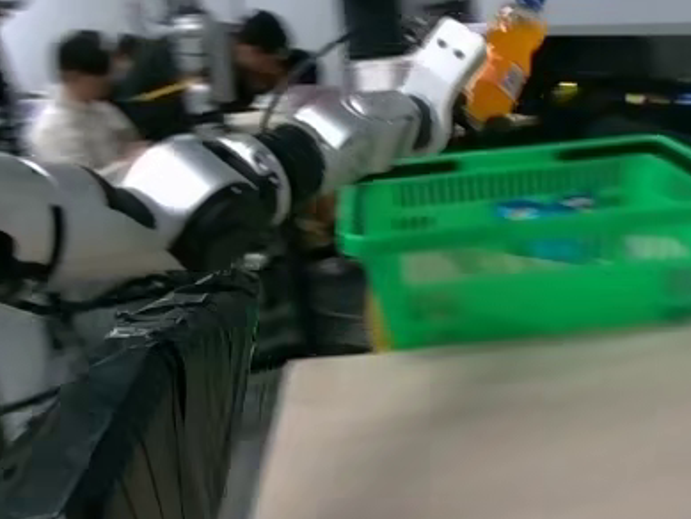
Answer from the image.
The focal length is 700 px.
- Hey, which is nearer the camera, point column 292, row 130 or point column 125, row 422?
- Point column 125, row 422
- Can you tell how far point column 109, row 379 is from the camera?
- Roughly 70 millimeters
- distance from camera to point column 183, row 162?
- Roughly 433 millimeters
